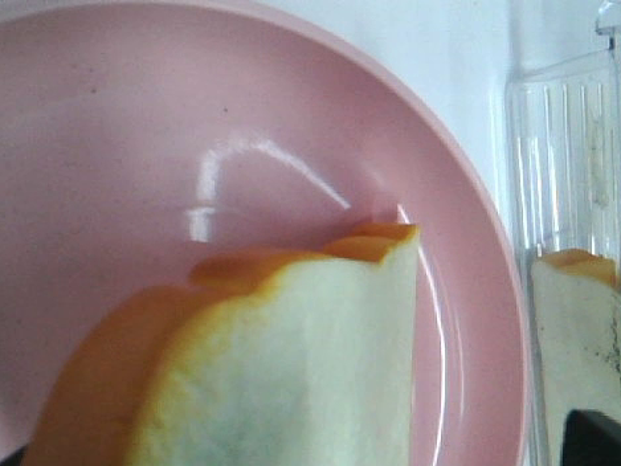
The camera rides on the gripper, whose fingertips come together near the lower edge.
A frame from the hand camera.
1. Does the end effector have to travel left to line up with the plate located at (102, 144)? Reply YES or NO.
YES
